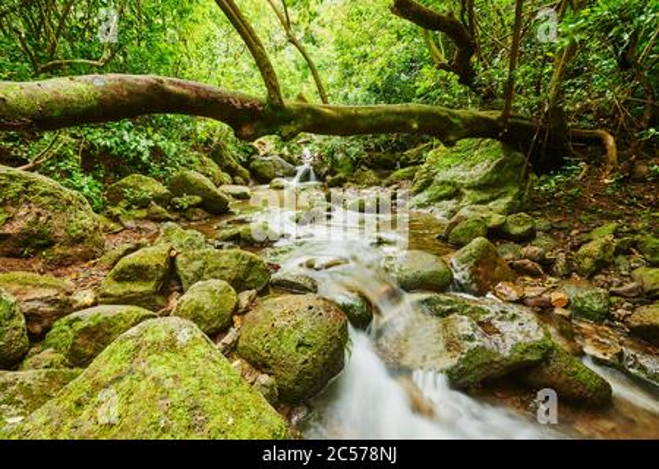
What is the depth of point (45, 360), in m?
2.693
